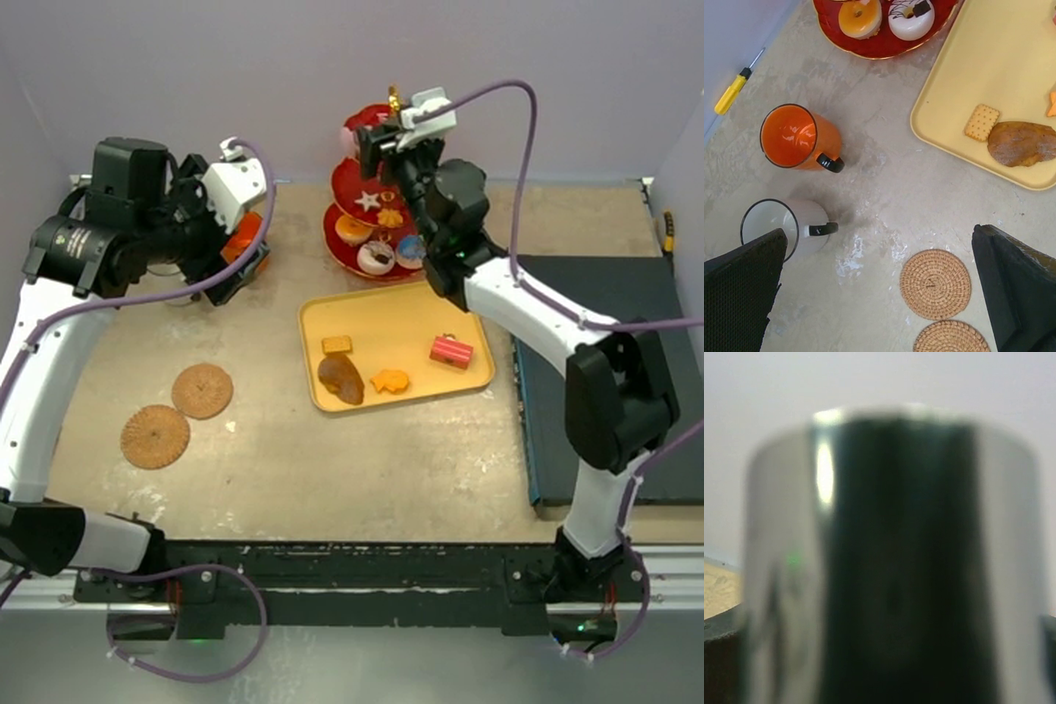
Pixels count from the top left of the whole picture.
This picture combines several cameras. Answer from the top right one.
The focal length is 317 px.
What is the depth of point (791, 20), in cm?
53.3
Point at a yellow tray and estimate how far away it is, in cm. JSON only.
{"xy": [1018, 45], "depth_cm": 43.6}
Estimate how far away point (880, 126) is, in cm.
48.1
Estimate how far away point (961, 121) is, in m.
0.449
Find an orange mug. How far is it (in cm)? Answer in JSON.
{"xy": [800, 138], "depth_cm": 48.5}
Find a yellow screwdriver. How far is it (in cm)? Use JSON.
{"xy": [735, 90], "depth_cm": 55.2}
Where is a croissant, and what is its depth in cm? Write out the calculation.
Location: (1027, 143)
Opposite edges: (1027, 122), (1027, 166)
Apparent size = 166 - 122 = 44 px
Real size ≈ 5.7 cm
Depth = focal length · real size / apparent size = 317 · 5.7 / 44 = 41.1 cm
